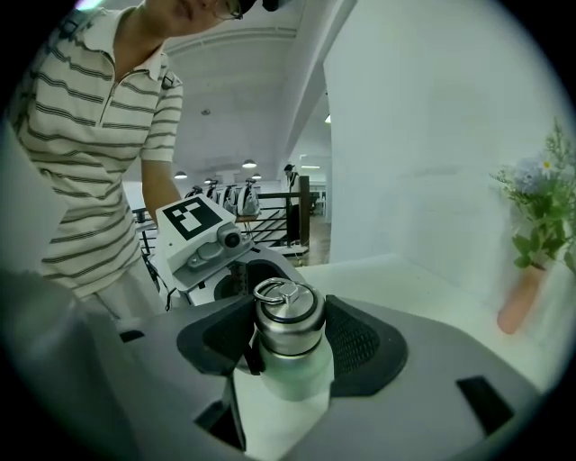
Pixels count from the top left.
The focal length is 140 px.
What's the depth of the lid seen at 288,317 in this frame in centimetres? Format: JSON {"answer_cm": 7.4}
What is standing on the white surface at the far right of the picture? A vase of flowers
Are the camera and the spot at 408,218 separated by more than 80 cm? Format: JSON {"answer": false}
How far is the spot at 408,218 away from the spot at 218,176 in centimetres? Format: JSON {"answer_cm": 519.3}
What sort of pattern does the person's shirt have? Horizontal dark stripes
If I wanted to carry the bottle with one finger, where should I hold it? By the metal ring on top
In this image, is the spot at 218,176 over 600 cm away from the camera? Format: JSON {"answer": false}
